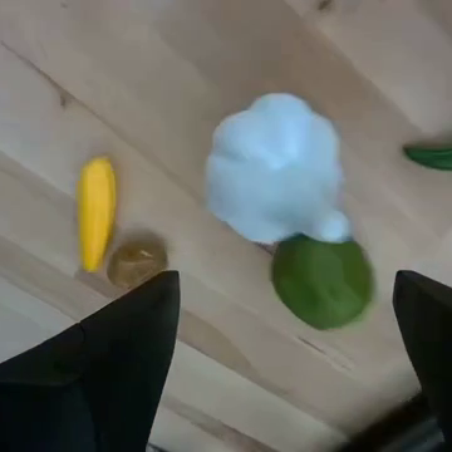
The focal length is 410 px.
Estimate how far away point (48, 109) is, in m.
0.184
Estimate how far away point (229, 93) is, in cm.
18.0
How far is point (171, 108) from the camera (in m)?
0.183
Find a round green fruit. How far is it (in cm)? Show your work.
Position in the image: (320, 270)
Opposite edges: (272, 278), (373, 288)
Size in the image = √((373 − 272)² + (288 − 278)²) = 101 px
Physical size ≈ 4.7 cm
Distance = focal length × physical size / size in the image = 410 × 4.7 / 101 = 19.1 cm
